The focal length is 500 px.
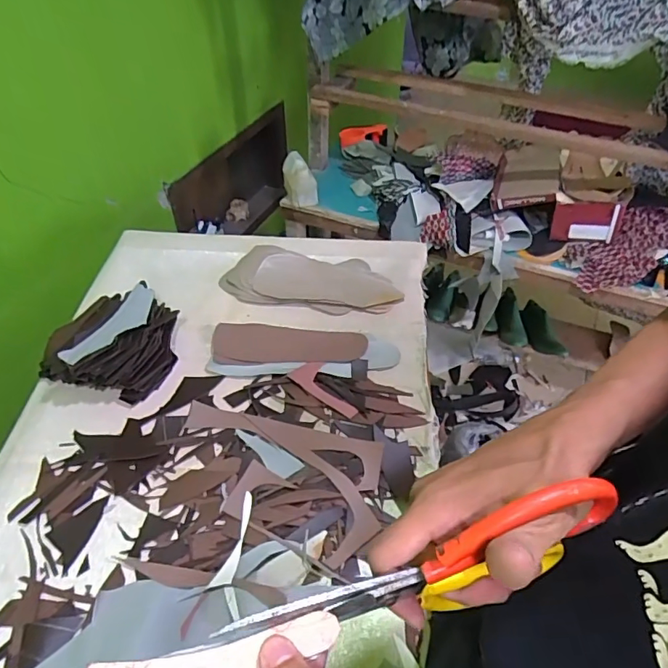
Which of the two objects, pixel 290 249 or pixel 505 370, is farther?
pixel 505 370

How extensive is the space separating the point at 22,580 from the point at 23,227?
0.77 metres

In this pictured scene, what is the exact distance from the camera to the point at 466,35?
111.9 cm

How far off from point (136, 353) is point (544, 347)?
1127 mm

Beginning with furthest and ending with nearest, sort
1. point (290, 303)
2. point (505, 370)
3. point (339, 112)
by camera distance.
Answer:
point (505, 370) > point (339, 112) > point (290, 303)

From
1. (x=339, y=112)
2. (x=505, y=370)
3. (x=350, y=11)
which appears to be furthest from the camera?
(x=505, y=370)

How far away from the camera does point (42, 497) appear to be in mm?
633

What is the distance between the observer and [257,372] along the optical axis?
76.6 centimetres

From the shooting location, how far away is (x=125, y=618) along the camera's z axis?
1.753ft

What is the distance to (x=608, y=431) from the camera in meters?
0.29

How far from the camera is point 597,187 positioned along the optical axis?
114.9cm

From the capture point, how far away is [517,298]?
1.47m

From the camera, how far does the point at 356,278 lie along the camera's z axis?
2.956 feet

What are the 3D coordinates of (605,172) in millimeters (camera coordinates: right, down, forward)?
(649, -386, 1187)

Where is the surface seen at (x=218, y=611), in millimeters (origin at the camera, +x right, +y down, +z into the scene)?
(-126, 303, 542)

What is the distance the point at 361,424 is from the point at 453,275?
3.086ft

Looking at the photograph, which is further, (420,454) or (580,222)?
(580,222)

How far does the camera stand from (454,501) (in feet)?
0.87

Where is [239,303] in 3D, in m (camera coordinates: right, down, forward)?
(-0.165, -0.054, 0.871)

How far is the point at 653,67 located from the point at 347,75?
2.298 feet

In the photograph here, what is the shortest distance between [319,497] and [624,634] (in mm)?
416

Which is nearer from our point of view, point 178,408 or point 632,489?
point 632,489

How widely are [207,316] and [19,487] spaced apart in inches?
14.40
